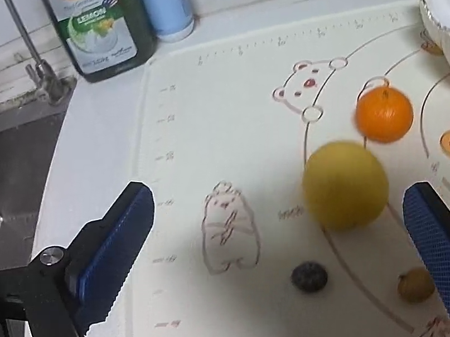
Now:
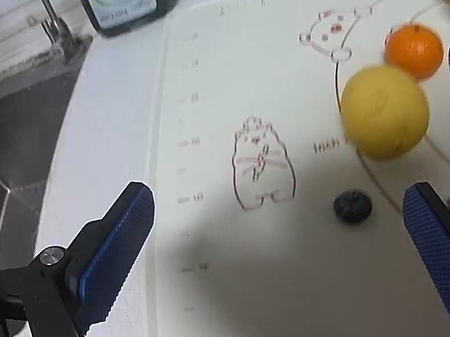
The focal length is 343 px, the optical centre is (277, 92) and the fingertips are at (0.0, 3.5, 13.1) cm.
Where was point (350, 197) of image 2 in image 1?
[307, 269]
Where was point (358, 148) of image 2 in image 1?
[318, 218]
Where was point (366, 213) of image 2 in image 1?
[321, 284]
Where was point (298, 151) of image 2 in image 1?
[264, 217]
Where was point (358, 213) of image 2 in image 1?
[314, 284]
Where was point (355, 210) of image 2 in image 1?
[311, 281]
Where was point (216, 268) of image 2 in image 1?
[187, 325]
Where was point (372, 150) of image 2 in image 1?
[331, 223]
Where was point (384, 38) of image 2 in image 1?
[357, 95]
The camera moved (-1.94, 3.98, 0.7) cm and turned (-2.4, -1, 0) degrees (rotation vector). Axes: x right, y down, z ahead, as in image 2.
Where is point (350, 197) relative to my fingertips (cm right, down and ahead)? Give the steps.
Match in image 1: (307, 269)
Lens distortion: too large to triangulate
Estimated depth ≈ 18.4 cm
Right of the camera ≈ 4.1 cm
Down from the camera ≈ 5.9 cm
From the fingertips = (right, down, depth) − fingertips = (4.1, 5.9, 18.4) − (0.0, 3.5, 13.1) = (4.1, 2.4, 5.3) cm
Between the fingers? no
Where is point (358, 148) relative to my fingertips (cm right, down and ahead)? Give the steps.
Match in image 1: (318, 218)
Lens distortion: too large to triangulate
Estimated depth ≈ 20.3 cm
Right of the camera = (x − centre x) × depth / focal length = (358 − 277) × 20.3 / 343 = 4.8 cm
Down from the camera = (y − centre y) × depth / focal length = (148 − 92) × 20.3 / 343 = 3.3 cm
From the fingertips = (right, down, depth) − fingertips = (4.8, 3.3, 20.3) − (0.0, 3.5, 13.1) = (4.8, -0.2, 7.2) cm
Between the fingers? no
